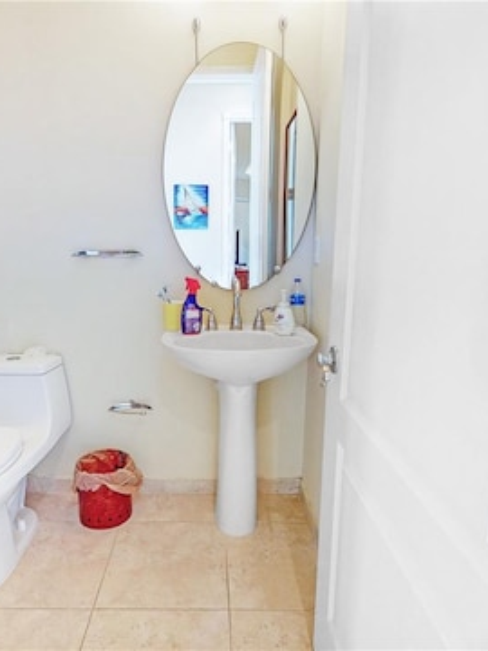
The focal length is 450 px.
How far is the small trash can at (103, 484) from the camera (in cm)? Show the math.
Endpoints: (107, 448), (107, 529)
Physical size ≈ 32.7 cm
Size in pixels = 529 − 448 = 81 px
Distance from the camera = focal length × physical size ÷ size in pixels = 450 × 32.7 ÷ 81 = 181.7 cm
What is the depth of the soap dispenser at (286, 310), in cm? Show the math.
Endpoints: (281, 291), (290, 335)
Physical size ≈ 17.0 cm
Size in pixels = √((290 − 281)² + (335 − 291)²) = 45 px
Distance from the camera = focal length × physical size ÷ size in pixels = 450 × 17.0 ÷ 45 = 170.0 cm
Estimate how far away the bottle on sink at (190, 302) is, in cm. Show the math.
Endpoints: (194, 277), (191, 335)
Physical size ≈ 21.9 cm
Size in pixels = √((194 − 191)² + (335 − 277)²) = 58 px
Distance from the camera = focal length × physical size ÷ size in pixels = 450 × 21.9 ÷ 58 = 169.9 cm
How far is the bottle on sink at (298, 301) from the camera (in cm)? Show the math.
Endpoints: (295, 277), (301, 326)
Physical size ≈ 19.7 cm
Size in pixels = √((301 − 295)² + (326 − 277)²) = 49 px
Distance from the camera = focal length × physical size ÷ size in pixels = 450 × 19.7 ÷ 49 = 180.9 cm
